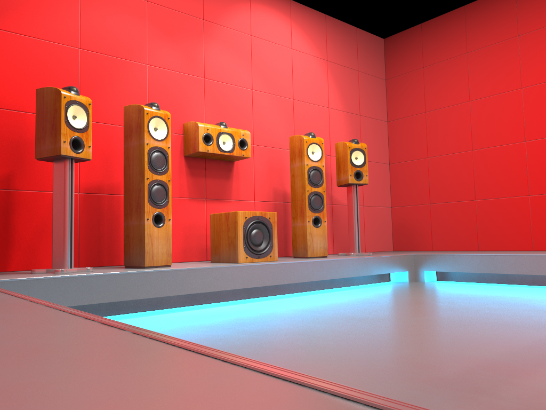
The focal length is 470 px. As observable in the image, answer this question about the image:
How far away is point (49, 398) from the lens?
0.45 m

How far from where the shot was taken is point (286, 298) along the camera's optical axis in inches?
130

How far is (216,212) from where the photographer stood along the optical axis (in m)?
3.89

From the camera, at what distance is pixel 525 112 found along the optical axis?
4.35 meters

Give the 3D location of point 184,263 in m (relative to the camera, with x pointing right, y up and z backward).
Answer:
(-0.63, -0.42, -3.39)

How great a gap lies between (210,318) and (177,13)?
8.33 feet

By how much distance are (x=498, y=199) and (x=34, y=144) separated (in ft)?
13.1

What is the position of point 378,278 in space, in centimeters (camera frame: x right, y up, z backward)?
(95, -66, -425)

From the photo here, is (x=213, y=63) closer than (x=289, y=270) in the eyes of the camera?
No

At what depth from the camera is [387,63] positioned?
5.55 meters

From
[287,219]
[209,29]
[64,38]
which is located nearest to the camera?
[64,38]

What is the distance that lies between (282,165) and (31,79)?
7.13ft

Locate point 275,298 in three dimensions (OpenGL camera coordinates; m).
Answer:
(0.02, -0.65, -3.27)

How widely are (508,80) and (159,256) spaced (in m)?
3.64

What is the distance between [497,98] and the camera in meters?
4.55

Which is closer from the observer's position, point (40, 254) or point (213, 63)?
point (40, 254)

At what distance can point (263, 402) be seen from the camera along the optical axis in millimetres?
428

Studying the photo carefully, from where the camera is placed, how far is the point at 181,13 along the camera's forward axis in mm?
3805

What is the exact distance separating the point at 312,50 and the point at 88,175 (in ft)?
8.69

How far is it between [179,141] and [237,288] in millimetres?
1345

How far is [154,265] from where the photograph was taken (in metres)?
2.90

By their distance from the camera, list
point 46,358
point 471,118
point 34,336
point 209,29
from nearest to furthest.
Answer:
point 46,358 → point 34,336 → point 209,29 → point 471,118
